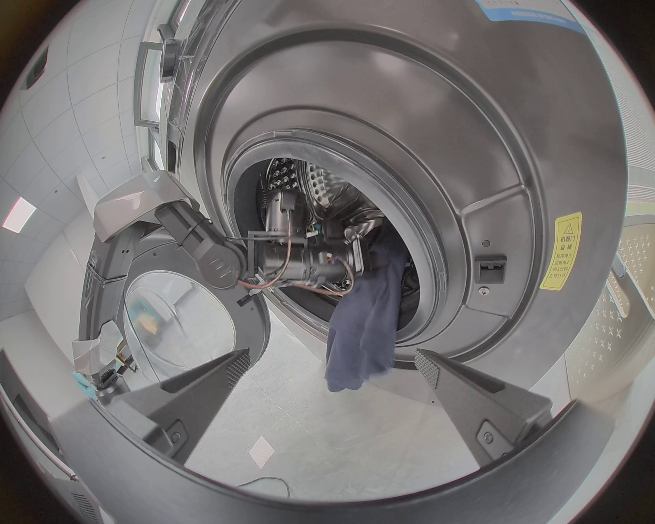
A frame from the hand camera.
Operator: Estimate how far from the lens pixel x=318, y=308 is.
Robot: Maybe 35.9 cm.
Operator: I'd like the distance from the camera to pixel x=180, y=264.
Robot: Roughly 29.2 cm from the viewpoint.
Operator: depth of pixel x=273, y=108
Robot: About 10.6 cm from the camera.
